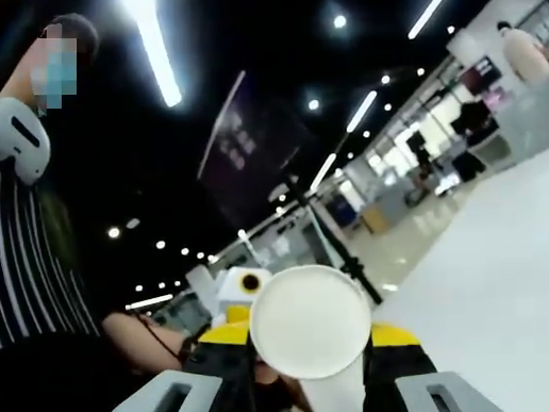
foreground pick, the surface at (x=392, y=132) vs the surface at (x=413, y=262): the surface at (x=413, y=262)
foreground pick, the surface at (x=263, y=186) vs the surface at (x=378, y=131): the surface at (x=263, y=186)
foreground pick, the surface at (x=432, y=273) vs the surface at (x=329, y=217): the surface at (x=432, y=273)
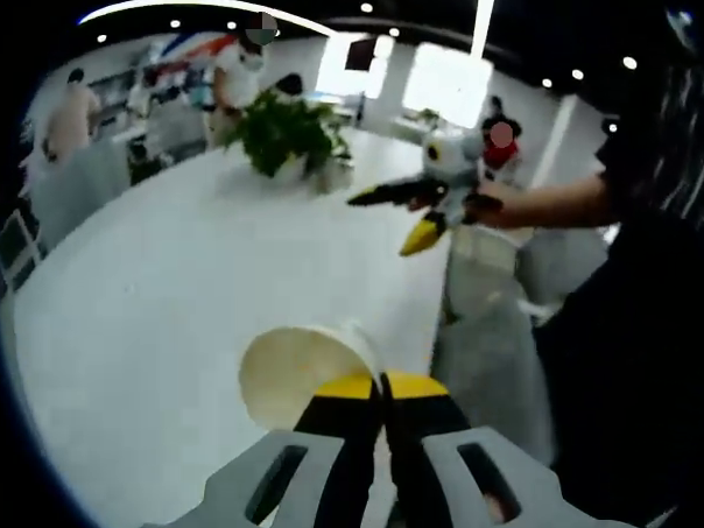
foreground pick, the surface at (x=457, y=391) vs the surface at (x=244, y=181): the surface at (x=457, y=391)
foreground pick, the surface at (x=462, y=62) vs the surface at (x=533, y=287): the surface at (x=533, y=287)
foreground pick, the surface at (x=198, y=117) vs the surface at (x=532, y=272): the surface at (x=532, y=272)
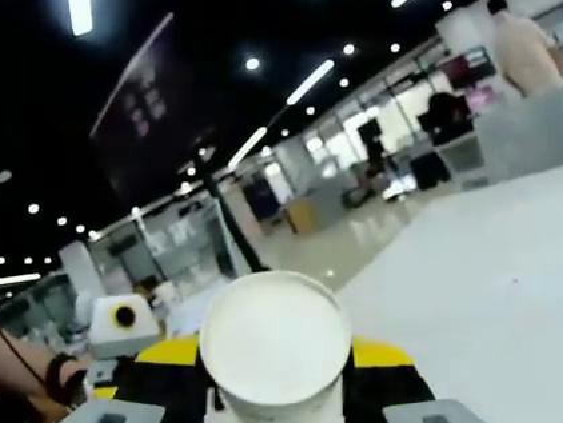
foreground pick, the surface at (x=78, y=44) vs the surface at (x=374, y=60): the surface at (x=78, y=44)
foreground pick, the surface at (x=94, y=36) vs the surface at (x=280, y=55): the surface at (x=94, y=36)
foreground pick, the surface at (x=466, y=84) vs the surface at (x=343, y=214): the surface at (x=466, y=84)
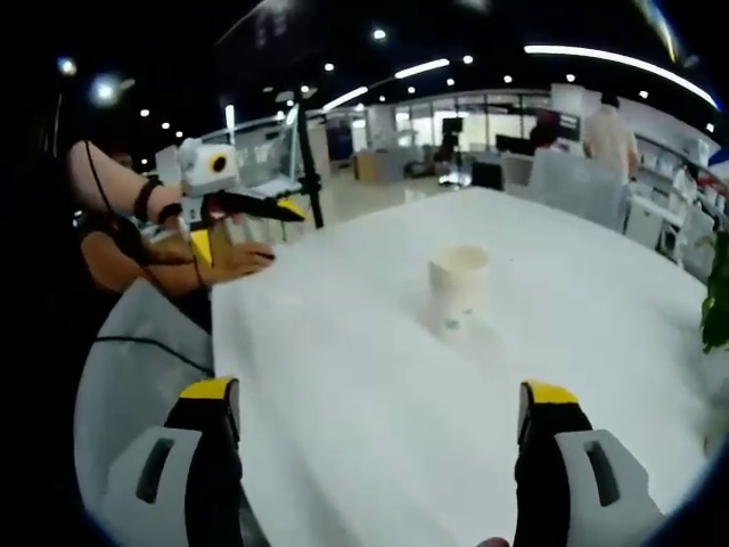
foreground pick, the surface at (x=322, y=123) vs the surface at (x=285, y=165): the surface at (x=285, y=165)
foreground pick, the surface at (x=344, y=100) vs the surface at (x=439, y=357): the surface at (x=439, y=357)
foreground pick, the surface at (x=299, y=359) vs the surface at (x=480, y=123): the surface at (x=299, y=359)
